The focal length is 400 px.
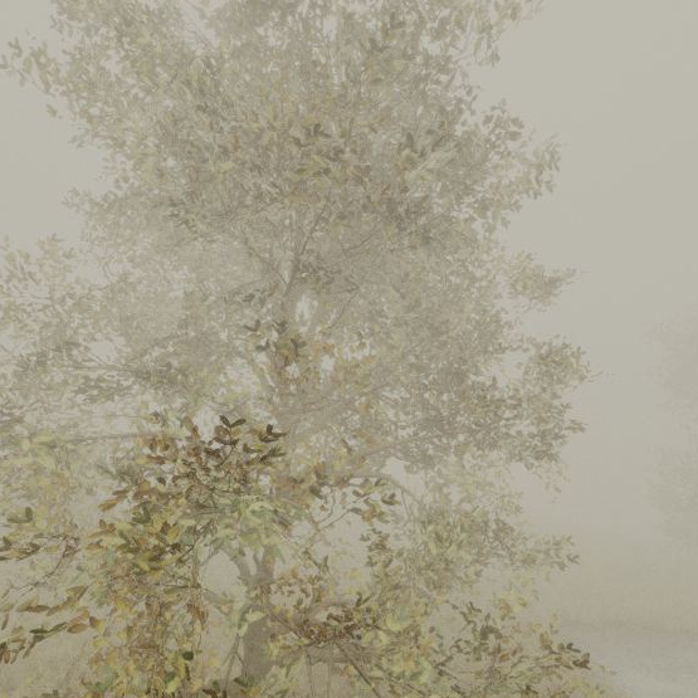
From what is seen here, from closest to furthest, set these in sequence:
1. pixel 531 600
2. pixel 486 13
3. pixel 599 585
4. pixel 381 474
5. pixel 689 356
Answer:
pixel 486 13, pixel 381 474, pixel 531 600, pixel 599 585, pixel 689 356

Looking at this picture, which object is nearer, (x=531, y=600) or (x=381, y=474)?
(x=381, y=474)

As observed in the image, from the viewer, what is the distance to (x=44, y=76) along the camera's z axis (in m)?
5.84

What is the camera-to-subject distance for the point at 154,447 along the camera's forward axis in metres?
3.28

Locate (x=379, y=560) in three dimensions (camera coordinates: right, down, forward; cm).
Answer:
(45, 308, 591)

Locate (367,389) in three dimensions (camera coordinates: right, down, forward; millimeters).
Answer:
(364, 753, 7607)

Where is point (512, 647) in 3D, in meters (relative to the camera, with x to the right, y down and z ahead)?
(5.58, 10.14, 13.71)

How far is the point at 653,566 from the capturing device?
26.5 m

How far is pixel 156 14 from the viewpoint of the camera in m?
6.32

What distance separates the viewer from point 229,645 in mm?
11551

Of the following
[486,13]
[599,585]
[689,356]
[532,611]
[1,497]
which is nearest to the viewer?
[486,13]

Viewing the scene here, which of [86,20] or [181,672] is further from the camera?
[86,20]

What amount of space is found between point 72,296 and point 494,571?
2270 cm

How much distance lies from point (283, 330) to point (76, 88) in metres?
5.28

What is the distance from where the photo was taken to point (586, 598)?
62.1 ft

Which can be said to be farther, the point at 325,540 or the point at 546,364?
the point at 546,364

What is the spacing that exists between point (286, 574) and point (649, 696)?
14.8 m

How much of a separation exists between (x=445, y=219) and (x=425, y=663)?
6407mm

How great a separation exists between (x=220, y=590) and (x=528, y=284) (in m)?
15.6

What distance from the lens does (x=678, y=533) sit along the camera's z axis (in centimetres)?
2647

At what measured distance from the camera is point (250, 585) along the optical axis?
588 centimetres
